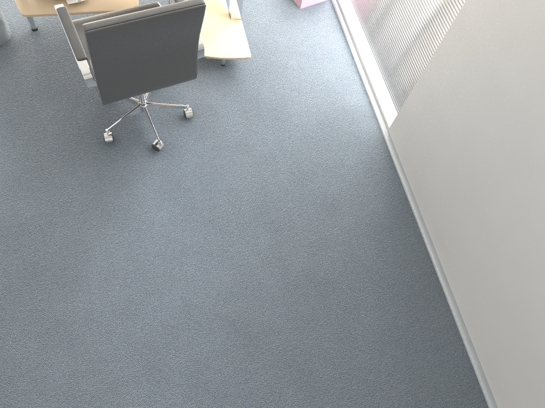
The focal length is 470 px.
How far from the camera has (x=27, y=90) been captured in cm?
284

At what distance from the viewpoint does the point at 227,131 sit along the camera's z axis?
290cm

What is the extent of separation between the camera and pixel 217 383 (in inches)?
88.5

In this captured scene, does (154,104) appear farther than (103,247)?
Yes

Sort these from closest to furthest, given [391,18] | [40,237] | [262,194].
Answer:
[40,237]
[262,194]
[391,18]

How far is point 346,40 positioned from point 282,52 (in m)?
0.50

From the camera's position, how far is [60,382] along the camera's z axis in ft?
7.09

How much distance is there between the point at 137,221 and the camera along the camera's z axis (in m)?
2.56

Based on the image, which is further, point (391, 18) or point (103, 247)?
point (391, 18)

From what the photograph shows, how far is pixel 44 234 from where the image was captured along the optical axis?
8.06 feet

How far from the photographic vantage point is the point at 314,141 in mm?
2955

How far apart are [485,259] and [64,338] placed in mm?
2052

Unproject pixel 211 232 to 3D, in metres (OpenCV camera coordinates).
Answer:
(-0.33, 0.16, 2.59)

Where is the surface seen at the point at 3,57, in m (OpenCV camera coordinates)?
(-1.67, -0.91, 2.92)

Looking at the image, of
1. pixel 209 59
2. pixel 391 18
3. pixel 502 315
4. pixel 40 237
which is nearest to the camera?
pixel 502 315

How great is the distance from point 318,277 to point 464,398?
3.09 ft

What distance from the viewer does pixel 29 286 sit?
233cm

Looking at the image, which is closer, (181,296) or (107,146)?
(181,296)

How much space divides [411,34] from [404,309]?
157 centimetres

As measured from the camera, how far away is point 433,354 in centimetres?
245

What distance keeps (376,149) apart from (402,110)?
298mm

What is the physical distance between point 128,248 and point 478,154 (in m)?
1.81

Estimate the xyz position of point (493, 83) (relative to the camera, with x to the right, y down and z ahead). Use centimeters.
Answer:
(96, -53, 205)
